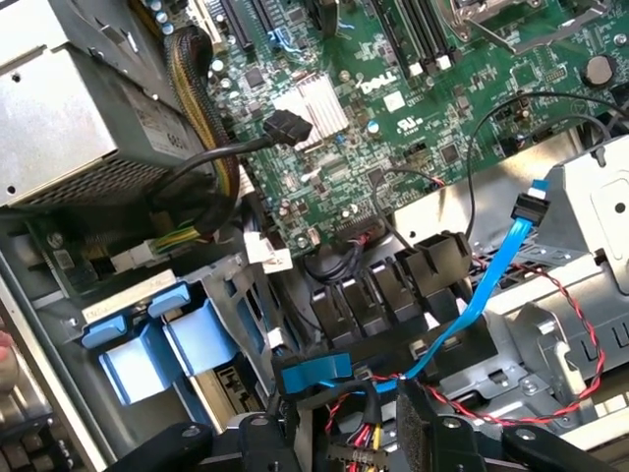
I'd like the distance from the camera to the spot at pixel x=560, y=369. 16.6 cm.
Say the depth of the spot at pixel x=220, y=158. 22.0 cm.
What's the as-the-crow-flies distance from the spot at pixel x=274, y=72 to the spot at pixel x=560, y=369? 25.9 cm.
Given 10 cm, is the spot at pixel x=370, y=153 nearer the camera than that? No.
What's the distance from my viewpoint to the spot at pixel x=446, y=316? 22.4 cm.
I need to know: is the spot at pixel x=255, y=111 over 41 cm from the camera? No.
